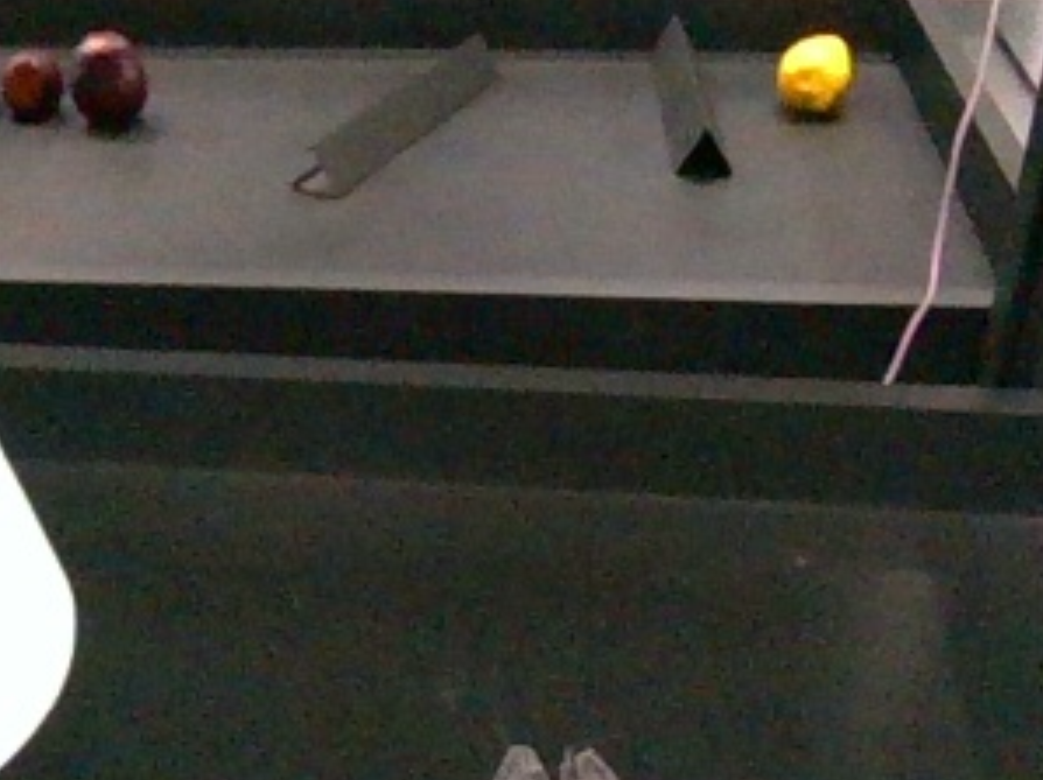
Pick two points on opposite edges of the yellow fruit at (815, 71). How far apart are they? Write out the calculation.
Physical size ≈ 8.4 cm
Opposite edges: (815, 33), (815, 120)
Size in the image = 120 − 33 = 87 px
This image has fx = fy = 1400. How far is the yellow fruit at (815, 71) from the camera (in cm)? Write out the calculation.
Depth = focal length × physical size ÷ size in the image = 1400 × 8.4 ÷ 87 = 135.2 cm
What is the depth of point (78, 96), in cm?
133.6
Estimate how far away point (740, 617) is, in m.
0.728
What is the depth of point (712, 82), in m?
1.394
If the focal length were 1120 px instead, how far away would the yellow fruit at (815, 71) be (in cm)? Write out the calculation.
Depth = focal length × physical size ÷ size in the image = 1120 × 8.4 ÷ 87 = 108.1 cm
